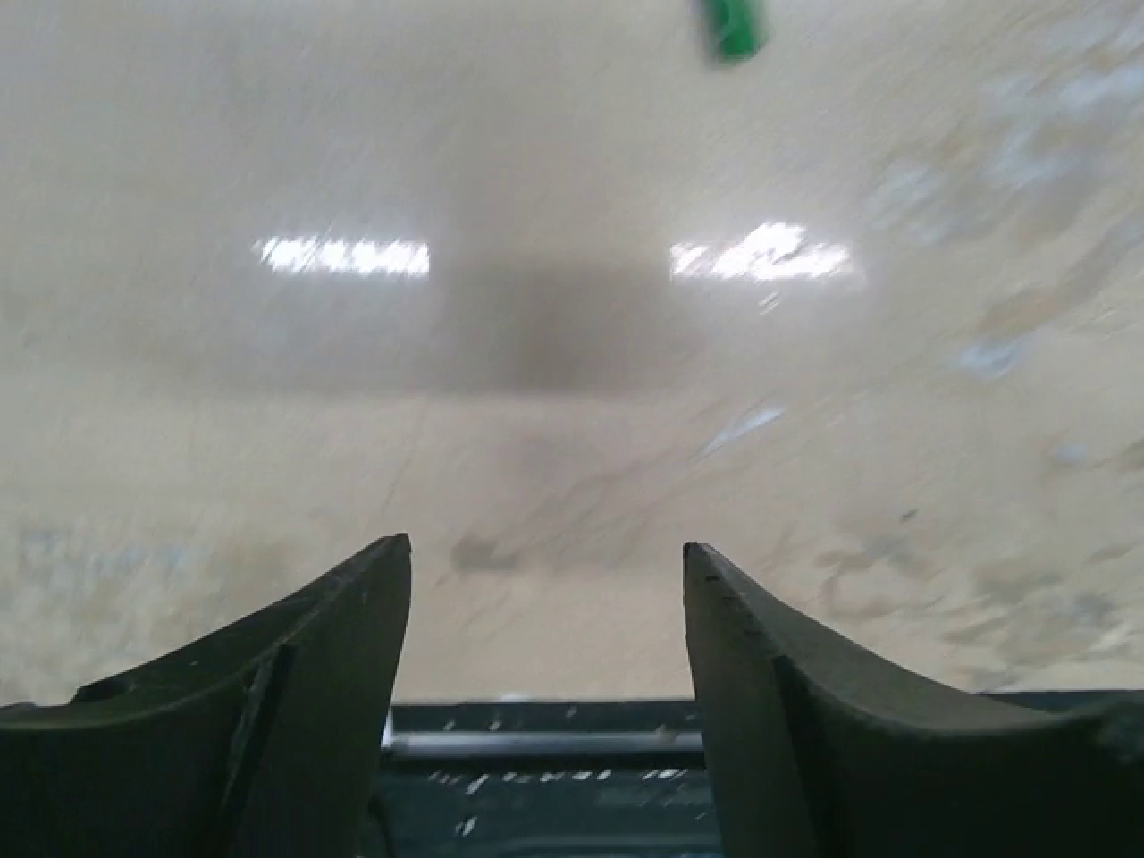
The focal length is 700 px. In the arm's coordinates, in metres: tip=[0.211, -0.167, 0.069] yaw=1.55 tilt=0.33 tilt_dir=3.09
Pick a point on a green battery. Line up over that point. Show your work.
Green battery: at (737, 27)
Where the gripper would land: (550, 420)
Error right in the image ≈ 0.040 m
Error up in the image ≈ 0.098 m
Image right, in the arm's axes = (cos(yaw), sin(yaw)) = (cos(1.55), sin(1.55)) = (0.021, 1.000)
Image up, in the arm's axes = (-sin(yaw), cos(yaw)) = (-1.000, 0.021)
Move = error right × image right + error up × image up = 0.040 × (0.021, 1.000) + 0.098 × (-1.000, 0.021) = (-0.097, 0.042) m
New position = tip + move = (0.211, -0.167) + (-0.097, 0.042) = (0.114, -0.125) m
Length of the move = √((-0.097)² + 0.042²) = 0.106 m
Lined up already (within 0.02 m)? 0.106 ≥ 0.02, so no
